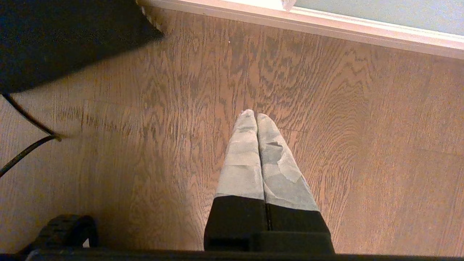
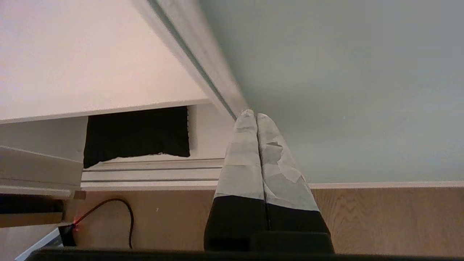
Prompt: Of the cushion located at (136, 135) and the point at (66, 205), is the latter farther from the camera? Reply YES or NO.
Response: YES

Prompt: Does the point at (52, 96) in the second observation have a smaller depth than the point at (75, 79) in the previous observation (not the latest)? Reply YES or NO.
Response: YES

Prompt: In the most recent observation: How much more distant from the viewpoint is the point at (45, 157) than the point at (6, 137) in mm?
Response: 128 millimetres

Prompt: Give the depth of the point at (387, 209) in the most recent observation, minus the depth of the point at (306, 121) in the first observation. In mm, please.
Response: 185 millimetres

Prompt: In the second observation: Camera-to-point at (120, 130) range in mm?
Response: 840 millimetres

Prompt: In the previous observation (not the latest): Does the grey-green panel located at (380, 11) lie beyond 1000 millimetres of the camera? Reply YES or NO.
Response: NO

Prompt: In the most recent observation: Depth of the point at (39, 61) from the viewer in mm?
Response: 482 millimetres

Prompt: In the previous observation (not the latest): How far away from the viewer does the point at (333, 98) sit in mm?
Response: 548 millimetres

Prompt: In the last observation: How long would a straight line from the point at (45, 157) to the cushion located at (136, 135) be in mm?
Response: 320 millimetres

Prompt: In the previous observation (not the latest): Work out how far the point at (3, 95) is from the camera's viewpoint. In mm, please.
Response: 518 millimetres

